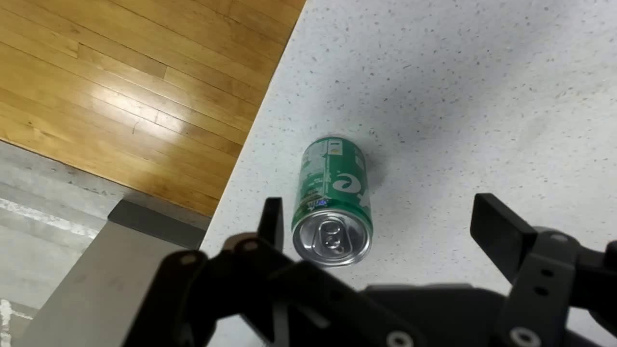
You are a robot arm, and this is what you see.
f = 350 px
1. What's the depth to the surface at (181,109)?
About 1.253 m from the camera.
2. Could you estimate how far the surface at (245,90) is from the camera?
1.201 m from the camera.
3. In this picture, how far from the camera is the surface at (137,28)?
Estimated at 1.101 m.
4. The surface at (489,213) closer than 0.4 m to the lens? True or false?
true
